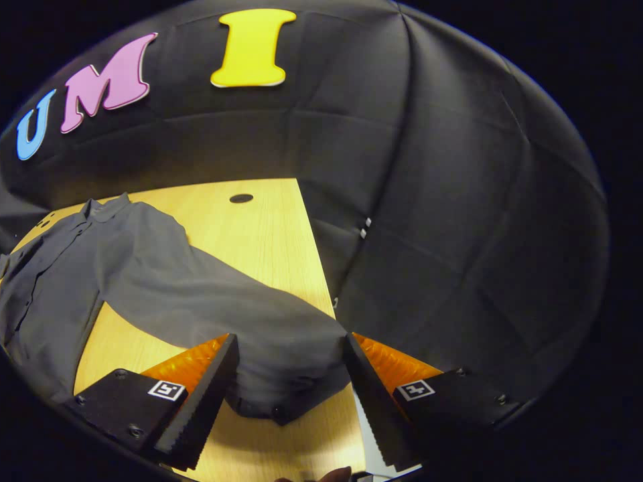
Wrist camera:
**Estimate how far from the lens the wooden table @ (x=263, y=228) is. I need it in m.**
0.376 m

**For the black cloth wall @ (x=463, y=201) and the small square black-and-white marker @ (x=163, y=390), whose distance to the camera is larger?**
the black cloth wall

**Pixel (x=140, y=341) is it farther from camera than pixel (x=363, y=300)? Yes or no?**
no

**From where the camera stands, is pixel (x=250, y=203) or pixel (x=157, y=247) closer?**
pixel (x=157, y=247)

